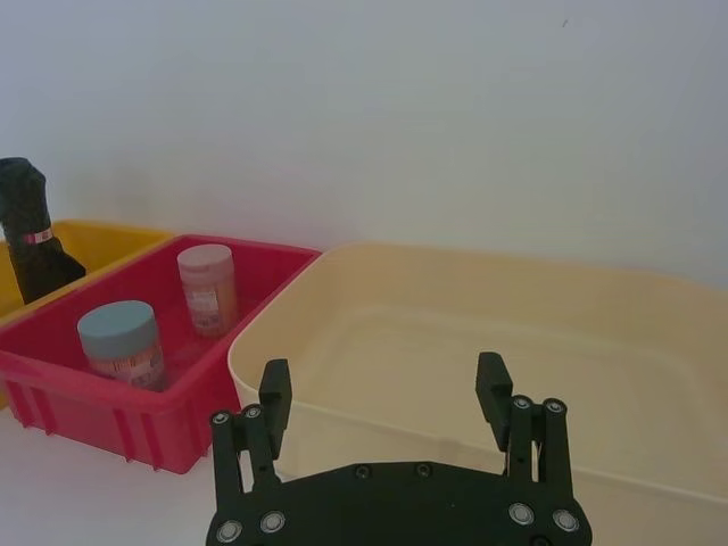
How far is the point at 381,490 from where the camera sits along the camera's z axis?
4.32 inches

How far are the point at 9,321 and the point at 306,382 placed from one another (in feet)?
0.76

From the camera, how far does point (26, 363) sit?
11.46 inches

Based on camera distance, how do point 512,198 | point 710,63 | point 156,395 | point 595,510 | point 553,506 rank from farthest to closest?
1. point 512,198
2. point 710,63
3. point 156,395
4. point 595,510
5. point 553,506

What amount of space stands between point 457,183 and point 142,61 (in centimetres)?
34.6

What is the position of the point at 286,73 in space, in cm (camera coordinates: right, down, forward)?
(-7.6, -19.1, 42.5)

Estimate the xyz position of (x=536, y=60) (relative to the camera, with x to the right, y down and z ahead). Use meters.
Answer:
(0.139, -0.173, 0.362)

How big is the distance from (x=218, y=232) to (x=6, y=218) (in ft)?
0.65

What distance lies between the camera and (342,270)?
464 mm

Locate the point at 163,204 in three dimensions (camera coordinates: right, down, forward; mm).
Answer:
(-240, -82, 528)

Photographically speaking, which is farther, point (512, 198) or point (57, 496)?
point (512, 198)

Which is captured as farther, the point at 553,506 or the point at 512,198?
the point at 512,198

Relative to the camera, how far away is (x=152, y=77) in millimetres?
462

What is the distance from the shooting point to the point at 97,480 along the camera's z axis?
0.29m

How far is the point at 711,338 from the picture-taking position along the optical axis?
38.4 centimetres

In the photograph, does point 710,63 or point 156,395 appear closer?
point 156,395

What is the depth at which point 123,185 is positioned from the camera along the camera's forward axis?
20.93 inches

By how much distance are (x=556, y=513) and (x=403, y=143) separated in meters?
0.37

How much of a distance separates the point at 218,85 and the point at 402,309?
0.975 feet

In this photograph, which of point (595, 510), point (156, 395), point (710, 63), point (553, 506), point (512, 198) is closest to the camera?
point (553, 506)

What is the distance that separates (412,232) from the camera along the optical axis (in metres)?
0.46

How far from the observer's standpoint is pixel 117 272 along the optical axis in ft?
1.37

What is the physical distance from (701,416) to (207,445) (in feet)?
1.22
